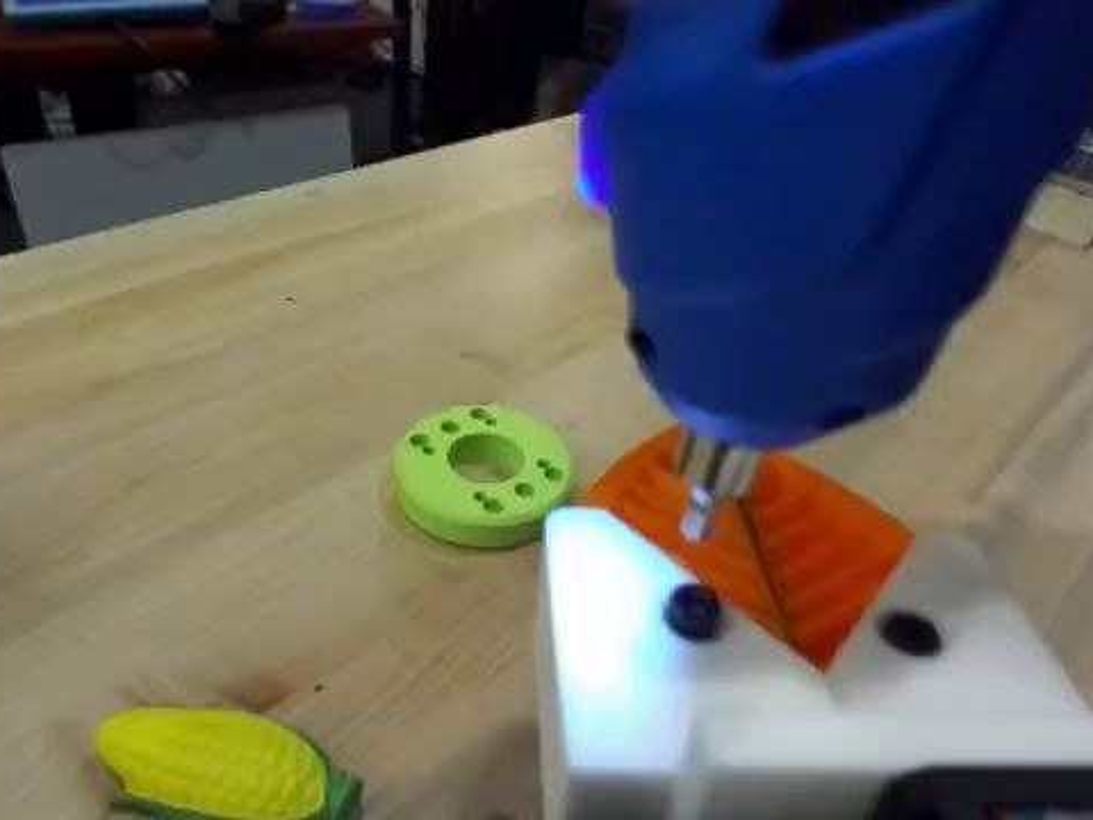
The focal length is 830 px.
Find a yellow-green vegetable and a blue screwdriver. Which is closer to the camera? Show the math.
Yellow-green vegetable: at (219, 764), depth ≈ 26.6 cm
Blue screwdriver: at (834, 206), depth ≈ 7.0 cm
Comparison: 7.0 < 26.6
Answer: blue screwdriver
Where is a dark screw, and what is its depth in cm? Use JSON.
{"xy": [691, 613], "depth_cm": 11.2}
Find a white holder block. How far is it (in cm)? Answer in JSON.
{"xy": [609, 682], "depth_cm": 10.5}
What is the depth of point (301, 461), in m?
0.425
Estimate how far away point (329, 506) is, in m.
0.401
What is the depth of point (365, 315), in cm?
54.2
